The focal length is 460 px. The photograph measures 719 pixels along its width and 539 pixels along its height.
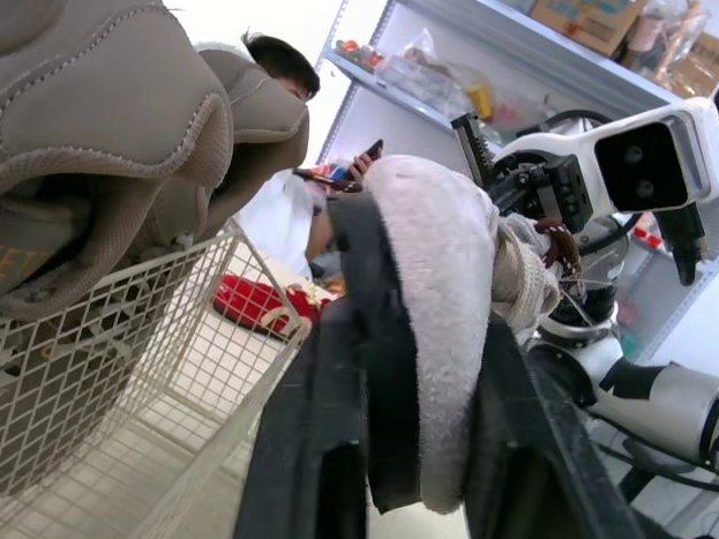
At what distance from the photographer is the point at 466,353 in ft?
0.212

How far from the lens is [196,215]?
0.229 m

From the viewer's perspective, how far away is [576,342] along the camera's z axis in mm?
385

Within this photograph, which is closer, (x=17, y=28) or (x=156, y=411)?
(x=17, y=28)

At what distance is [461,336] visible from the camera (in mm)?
64

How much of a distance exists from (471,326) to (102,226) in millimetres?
126

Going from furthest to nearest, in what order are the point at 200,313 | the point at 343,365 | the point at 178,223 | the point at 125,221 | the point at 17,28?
the point at 200,313 > the point at 178,223 > the point at 125,221 > the point at 17,28 > the point at 343,365

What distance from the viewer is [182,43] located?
0.121m

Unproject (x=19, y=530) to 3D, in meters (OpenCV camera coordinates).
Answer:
(-0.197, 0.151, 0.260)

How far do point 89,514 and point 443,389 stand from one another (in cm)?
32.3

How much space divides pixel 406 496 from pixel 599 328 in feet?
1.186

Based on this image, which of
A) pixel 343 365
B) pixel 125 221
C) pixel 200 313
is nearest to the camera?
pixel 343 365

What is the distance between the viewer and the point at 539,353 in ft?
1.319

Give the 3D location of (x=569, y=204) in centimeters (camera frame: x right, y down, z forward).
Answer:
(10.1, -3.1, 21.8)

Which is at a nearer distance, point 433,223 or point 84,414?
point 433,223

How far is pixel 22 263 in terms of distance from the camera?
0.430 feet

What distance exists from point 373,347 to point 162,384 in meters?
0.361

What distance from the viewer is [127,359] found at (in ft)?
0.885

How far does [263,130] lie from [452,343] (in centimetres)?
18.1

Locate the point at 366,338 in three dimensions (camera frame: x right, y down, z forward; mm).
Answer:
(1, 10, 68)

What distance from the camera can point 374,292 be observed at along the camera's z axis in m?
0.069

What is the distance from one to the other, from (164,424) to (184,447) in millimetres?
25

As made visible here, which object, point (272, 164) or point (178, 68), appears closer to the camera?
point (178, 68)
